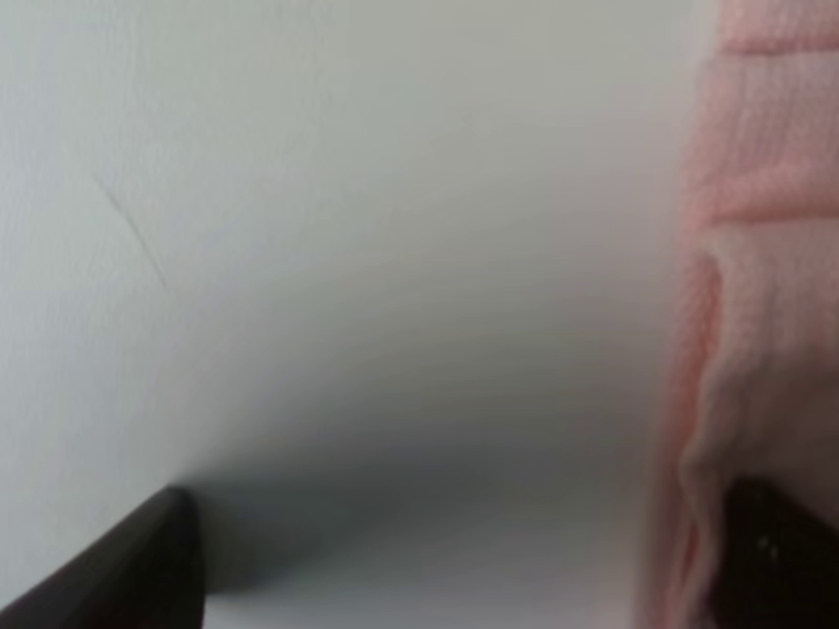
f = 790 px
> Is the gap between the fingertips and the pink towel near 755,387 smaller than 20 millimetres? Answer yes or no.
No
